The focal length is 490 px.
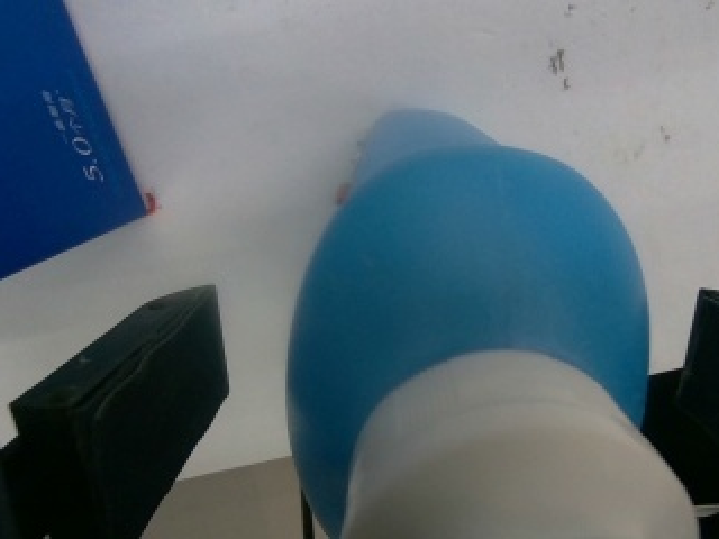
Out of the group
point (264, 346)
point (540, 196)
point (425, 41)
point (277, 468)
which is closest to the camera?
point (540, 196)

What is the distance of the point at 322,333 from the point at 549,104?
18.4cm

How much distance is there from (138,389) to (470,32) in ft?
0.61

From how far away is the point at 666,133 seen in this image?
0.671 feet

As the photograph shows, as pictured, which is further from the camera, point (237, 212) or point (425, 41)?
point (237, 212)

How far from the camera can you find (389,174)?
0.216 feet

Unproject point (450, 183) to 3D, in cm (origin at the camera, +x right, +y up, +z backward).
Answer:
(1.2, 1.1, -6.1)

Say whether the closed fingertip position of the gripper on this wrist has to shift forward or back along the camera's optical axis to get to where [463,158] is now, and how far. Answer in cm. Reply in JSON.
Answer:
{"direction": "back", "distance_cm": 4.8}

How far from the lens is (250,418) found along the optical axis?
0.26 m

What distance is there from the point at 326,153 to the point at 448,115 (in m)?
0.06

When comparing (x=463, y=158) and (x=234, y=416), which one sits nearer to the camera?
(x=463, y=158)

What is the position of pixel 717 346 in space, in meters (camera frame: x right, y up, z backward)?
(0.061, -0.013, -0.078)

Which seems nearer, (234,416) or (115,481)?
(115,481)

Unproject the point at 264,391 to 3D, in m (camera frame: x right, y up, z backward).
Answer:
(-0.048, -0.063, -0.254)

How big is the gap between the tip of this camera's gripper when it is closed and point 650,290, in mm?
169

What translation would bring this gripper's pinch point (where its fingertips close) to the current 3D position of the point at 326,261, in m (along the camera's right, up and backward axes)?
(-0.024, 0.009, 0.049)

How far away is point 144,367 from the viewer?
72mm

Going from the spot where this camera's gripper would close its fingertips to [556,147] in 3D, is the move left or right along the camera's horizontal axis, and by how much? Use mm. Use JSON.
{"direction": "right", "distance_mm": 67}

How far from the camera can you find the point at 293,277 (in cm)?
23.4

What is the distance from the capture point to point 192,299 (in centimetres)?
9.1

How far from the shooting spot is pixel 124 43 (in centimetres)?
20.5

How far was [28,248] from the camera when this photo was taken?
15.5cm

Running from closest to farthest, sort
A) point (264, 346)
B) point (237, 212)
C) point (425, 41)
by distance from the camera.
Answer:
point (425, 41) < point (237, 212) < point (264, 346)

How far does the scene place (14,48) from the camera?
0.546ft

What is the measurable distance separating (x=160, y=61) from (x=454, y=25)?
12.2 cm

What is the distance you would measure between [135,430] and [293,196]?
0.16m

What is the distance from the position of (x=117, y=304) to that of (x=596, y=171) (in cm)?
23.2
